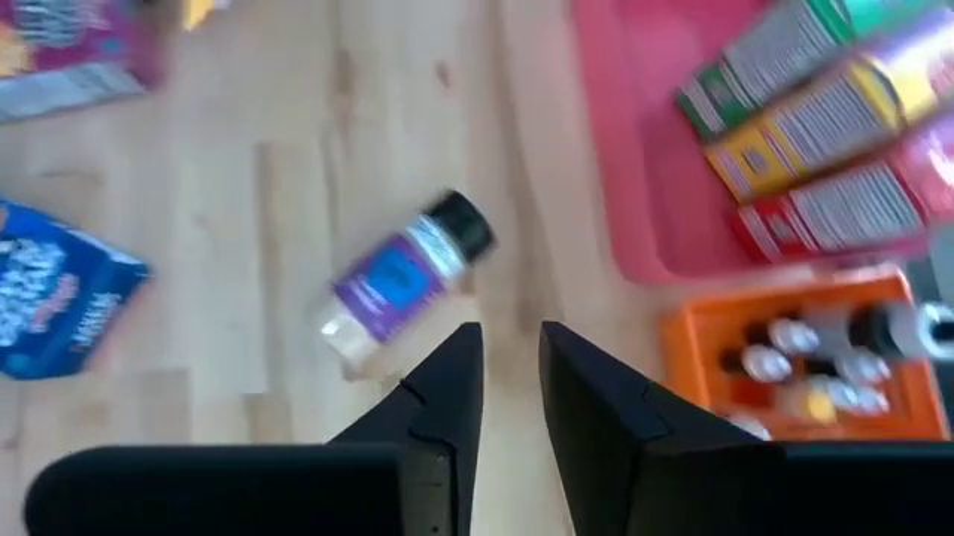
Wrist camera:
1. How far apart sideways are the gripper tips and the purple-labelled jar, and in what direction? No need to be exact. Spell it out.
left fifty-two millimetres
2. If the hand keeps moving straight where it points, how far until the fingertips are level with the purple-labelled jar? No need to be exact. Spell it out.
one hundred forty-nine millimetres
